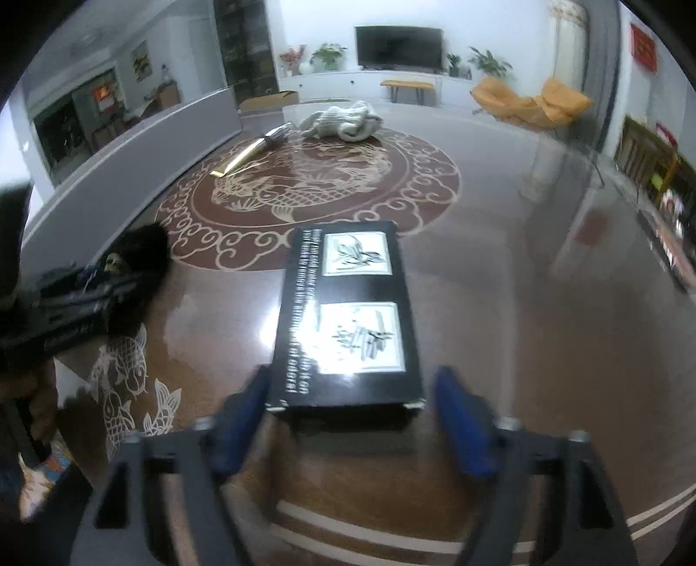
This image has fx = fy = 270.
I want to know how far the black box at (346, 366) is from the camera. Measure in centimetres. about 9.0 cm
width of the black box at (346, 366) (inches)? about 2.0 in
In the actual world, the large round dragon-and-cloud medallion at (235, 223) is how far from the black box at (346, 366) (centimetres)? about 15.5 cm
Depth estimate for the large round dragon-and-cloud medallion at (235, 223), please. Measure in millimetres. about 188 mm
